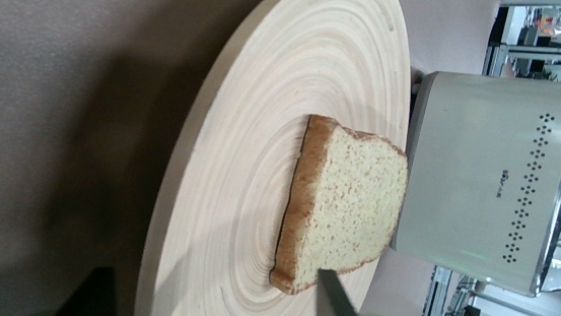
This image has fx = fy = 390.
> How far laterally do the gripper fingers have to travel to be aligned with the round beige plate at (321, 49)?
right 5.7 cm
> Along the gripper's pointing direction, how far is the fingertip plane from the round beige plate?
approximately 7.2 cm
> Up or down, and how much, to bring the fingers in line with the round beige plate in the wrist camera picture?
up 11.3 cm
